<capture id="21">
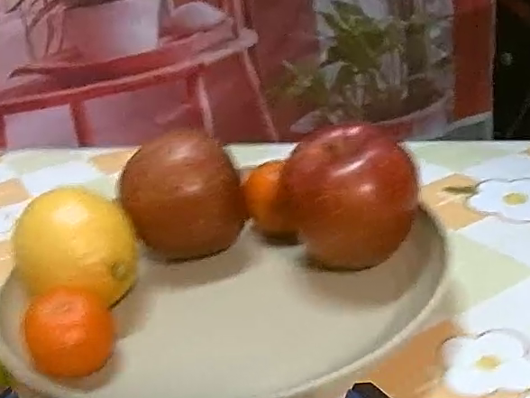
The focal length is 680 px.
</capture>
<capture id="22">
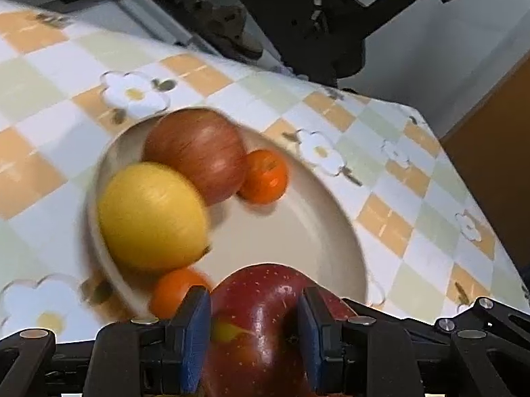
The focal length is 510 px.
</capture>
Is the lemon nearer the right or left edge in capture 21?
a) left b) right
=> a
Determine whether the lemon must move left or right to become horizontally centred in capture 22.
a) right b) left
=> a
